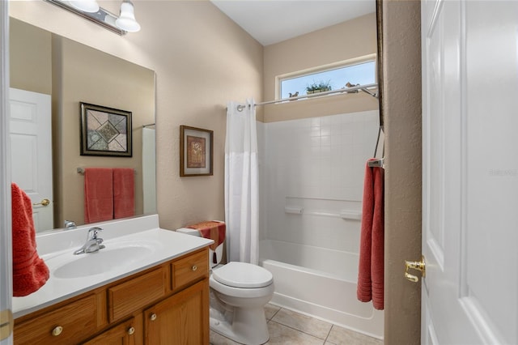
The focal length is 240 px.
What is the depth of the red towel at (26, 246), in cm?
65.5
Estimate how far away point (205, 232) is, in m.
2.02
